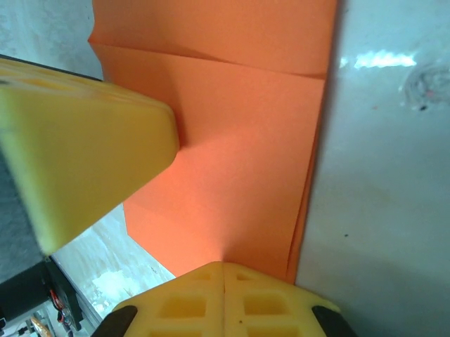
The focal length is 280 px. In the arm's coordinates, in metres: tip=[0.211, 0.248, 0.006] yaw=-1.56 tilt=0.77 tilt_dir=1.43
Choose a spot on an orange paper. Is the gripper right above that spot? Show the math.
Orange paper: pixel (226, 203)
Going straight down, the gripper lands at: (227, 275)
Offset right in the image ≈ 0.001 m
Offset up in the image ≈ 0.028 m
Image right, in the arm's axes = (cos(yaw), sin(yaw)) = (cos(-1.56), sin(-1.56)) = (0.011, -1.000)
Image up, in the arm's axes = (-sin(yaw), cos(yaw)) = (1.000, 0.011)
Move = offset right * image right + offset up * image up = 0.001 * (0.011, -1.000) + 0.028 * (1.000, 0.011) = (0.028, -0.001) m
Target = tip + move = (0.211, 0.248) + (0.028, -0.001) = (0.239, 0.247) m
Distance to move = sqrt(0.028^2 + (-0.001)^2) = 0.028 m
Lined up (within 0.02 m)? 0.028 >= 0.02, so no
